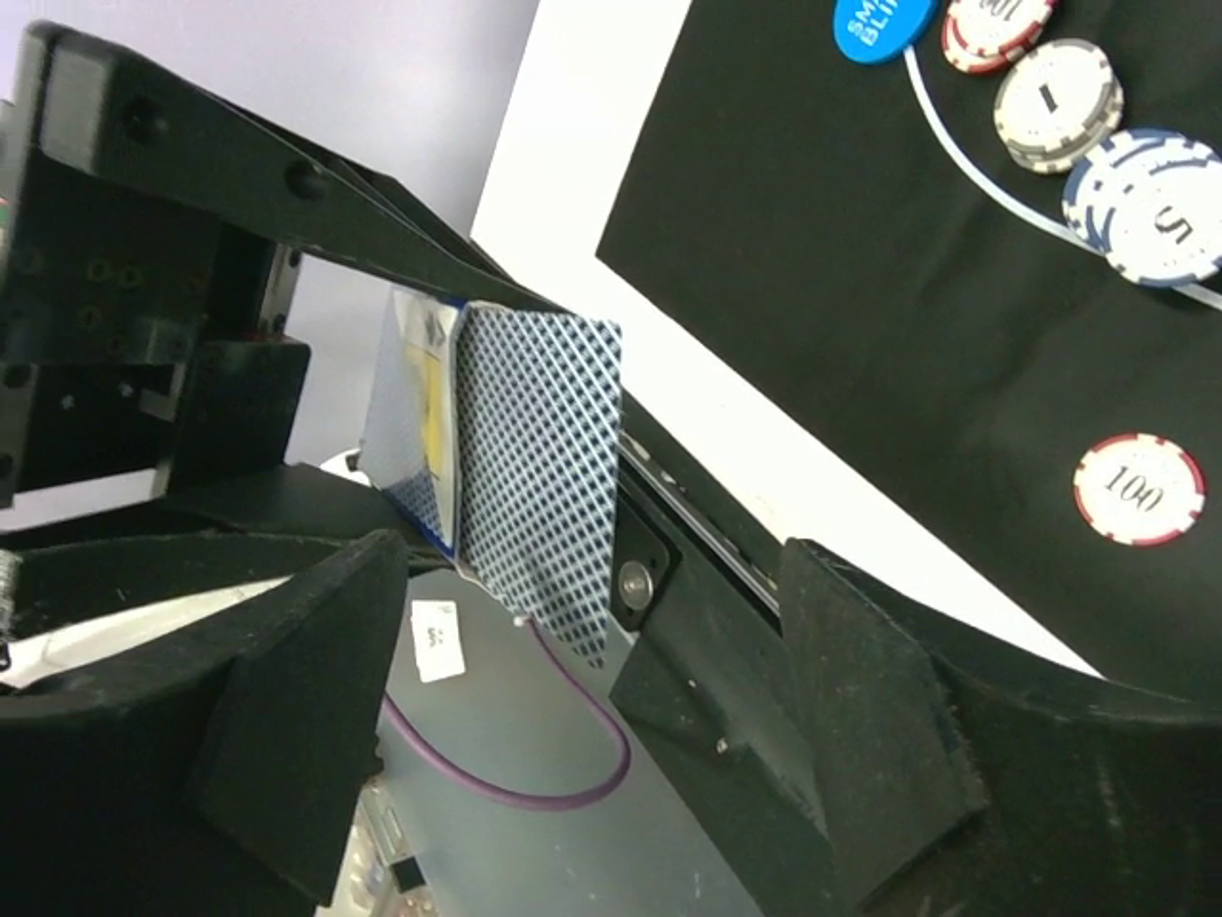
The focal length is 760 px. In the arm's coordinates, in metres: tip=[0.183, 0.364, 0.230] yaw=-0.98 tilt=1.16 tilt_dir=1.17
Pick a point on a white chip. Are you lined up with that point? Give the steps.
White chip: pixel (1138, 488)
Where the gripper would land if lowered straight down: (592, 550)
Offset right in the image: about 0.029 m
Offset up in the image: about 0.008 m
Image right, in the arm's axes = (cos(yaw), sin(yaw)) = (cos(-0.98), sin(-0.98)) = (0.557, -0.830)
Image up, in the arm's axes = (-sin(yaw), cos(yaw)) = (0.830, 0.557)
Move = offset right * image right + offset up * image up = 0.029 * (0.557, -0.830) + 0.008 * (0.830, 0.557) = (0.023, -0.020) m
New position = tip + move = (0.183, 0.364) + (0.023, -0.020) = (0.206, 0.344) m
Length of the move = sqrt(0.023^2 + (-0.020)^2) = 0.030 m
Lined up (within 0.02 m)? 0.030 >= 0.02, so no
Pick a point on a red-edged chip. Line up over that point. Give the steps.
Red-edged chip: pixel (1012, 33)
Where the gripper would land if lowered straight down: (592, 550)
Offset right in the image: about -0.009 m (measured in the arm's xy plane; from this camera angle, the point appears right of the landing spot)
Offset up in the image: about 0.184 m
Image right, in the arm's axes = (cos(yaw), sin(yaw)) = (cos(-0.98), sin(-0.98)) = (0.557, -0.830)
Image up, in the arm's axes = (-sin(yaw), cos(yaw)) = (0.830, 0.557)
Move = offset right * image right + offset up * image up = -0.009 * (0.557, -0.830) + 0.184 * (0.830, 0.557) = (0.148, 0.110) m
New position = tip + move = (0.183, 0.364) + (0.148, 0.110) = (0.331, 0.474) m
Length of the move = sqrt(0.148^2 + 0.110^2) = 0.184 m
Already lined up (within 0.02 m)? 0.184 >= 0.02, so no
